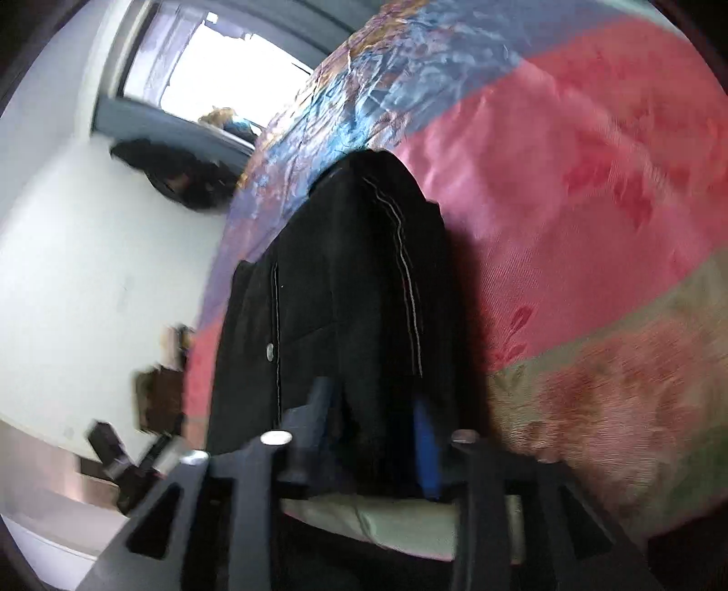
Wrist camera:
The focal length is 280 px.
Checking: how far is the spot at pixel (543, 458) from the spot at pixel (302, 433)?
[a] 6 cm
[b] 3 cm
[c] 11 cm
[c]
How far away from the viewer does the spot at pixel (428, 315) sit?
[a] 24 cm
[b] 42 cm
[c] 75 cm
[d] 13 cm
[d]
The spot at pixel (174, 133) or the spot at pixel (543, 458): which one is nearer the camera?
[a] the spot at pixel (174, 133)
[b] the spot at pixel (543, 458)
[b]
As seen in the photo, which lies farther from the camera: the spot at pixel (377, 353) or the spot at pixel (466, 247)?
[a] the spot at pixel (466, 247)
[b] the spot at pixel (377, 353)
[a]
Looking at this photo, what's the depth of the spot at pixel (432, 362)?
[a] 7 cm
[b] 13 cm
[b]
